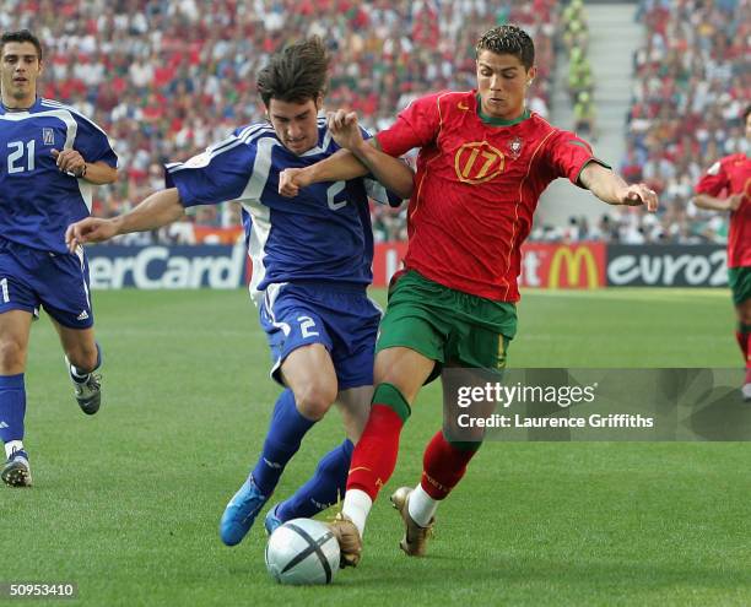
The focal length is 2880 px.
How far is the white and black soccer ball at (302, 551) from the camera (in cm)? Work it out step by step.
Edge pixels: (264, 552), (340, 552)
Real size ~ 28.2 cm
Size in pixels = 340 - 264 = 76 px
Distance from the camera = focal length * real size / size in pixels = 2880 * 28.2 / 76 = 1068.6 cm
